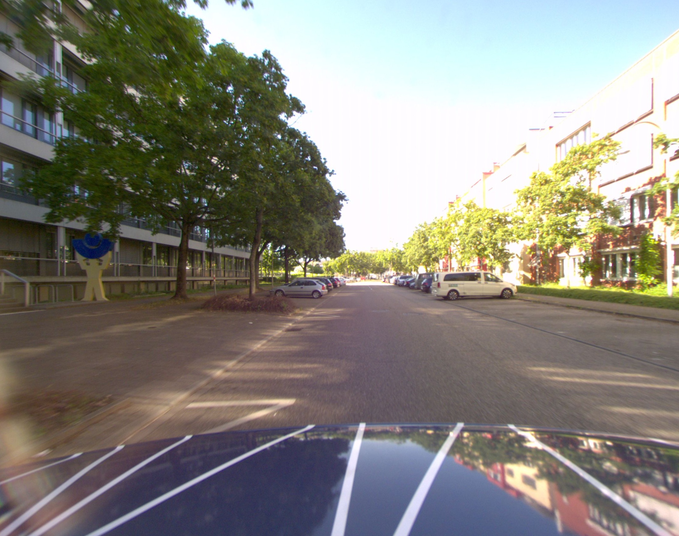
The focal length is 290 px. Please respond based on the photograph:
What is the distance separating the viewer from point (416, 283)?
29.0 m

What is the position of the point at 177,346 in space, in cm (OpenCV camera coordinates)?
(-371, 184, 698)

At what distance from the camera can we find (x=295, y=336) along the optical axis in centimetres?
854

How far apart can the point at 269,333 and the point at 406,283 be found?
2888 cm

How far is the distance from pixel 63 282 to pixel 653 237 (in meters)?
34.4

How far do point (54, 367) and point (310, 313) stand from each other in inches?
344

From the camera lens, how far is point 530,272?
2966 centimetres

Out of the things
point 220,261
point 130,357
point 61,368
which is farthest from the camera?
point 220,261

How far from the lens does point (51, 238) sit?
1901cm

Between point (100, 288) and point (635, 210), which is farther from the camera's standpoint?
point (635, 210)

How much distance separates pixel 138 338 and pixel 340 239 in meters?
31.1

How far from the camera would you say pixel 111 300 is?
16.2 m

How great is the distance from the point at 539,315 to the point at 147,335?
44.5 feet

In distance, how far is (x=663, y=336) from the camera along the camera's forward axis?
6.95m

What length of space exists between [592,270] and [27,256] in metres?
35.9

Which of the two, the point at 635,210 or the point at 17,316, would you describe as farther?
the point at 635,210

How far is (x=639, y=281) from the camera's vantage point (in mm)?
16941

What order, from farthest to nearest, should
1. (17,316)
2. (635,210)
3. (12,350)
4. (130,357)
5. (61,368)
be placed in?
1. (635,210)
2. (17,316)
3. (12,350)
4. (130,357)
5. (61,368)

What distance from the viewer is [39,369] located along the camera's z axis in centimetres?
534

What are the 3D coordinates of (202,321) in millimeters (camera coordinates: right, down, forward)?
(-4624, 1868, 10336)

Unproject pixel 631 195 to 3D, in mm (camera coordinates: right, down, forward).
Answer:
(18835, -4697, 17217)

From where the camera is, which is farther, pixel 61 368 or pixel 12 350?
pixel 12 350

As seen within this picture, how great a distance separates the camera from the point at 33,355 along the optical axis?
6172 millimetres
